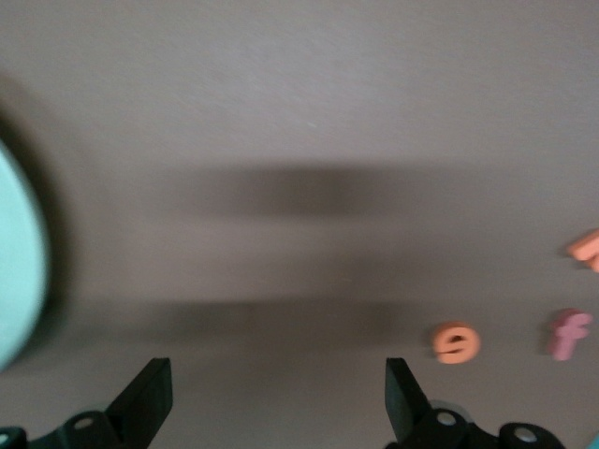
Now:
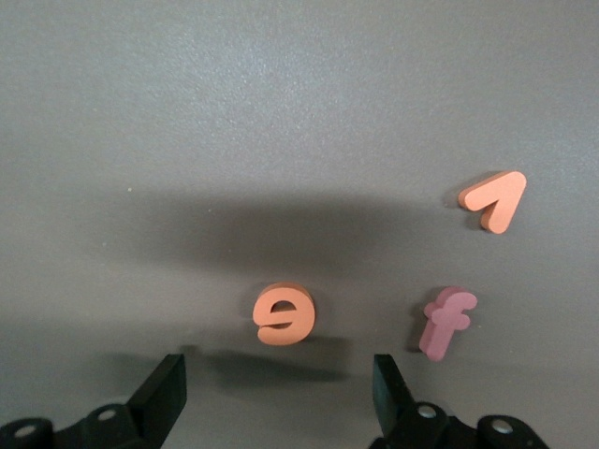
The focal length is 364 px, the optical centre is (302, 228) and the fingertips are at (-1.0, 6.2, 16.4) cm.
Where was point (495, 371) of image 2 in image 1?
out of view
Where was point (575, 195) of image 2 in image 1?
out of view
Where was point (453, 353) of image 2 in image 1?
[573, 353]
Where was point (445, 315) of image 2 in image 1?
[566, 329]
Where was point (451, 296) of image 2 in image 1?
[571, 316]
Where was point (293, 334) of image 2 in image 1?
[464, 356]
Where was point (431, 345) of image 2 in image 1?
[556, 350]
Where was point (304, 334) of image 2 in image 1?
[472, 355]
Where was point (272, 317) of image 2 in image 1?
[449, 346]
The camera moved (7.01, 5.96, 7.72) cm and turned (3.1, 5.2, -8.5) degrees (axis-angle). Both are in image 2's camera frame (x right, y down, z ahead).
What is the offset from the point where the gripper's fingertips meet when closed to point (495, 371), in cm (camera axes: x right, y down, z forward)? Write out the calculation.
Match in image 1: out of view, so can't triangulate
Depth ≈ 16.6 cm
Right of the camera = (x − centre x) × depth ÷ focal length = (495 − 302) × 16.6 ÷ 364 = 8.8 cm
Down from the camera = (y − centre y) × depth ÷ focal length = (371 − 228) × 16.6 ÷ 364 = 6.5 cm
Offset = (right, down, depth) − fingertips = (8.8, 6.5, 16.6) − (-1.0, 6.2, 16.4) = (9.8, 0.3, 0.2) cm
Between the fingers? no
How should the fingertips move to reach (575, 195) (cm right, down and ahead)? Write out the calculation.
Match in image 1: out of view, so can't triangulate
Depth ≈ 15.1 cm
Right of the camera ≈ 11.5 cm
Down from the camera ≈ -1.4 cm
Offset = (right, down, depth) − fingertips = (11.5, -1.4, 15.1) − (-1.0, 6.2, 16.4) = (12.5, -7.6, -1.3) cm
Between the fingers? no
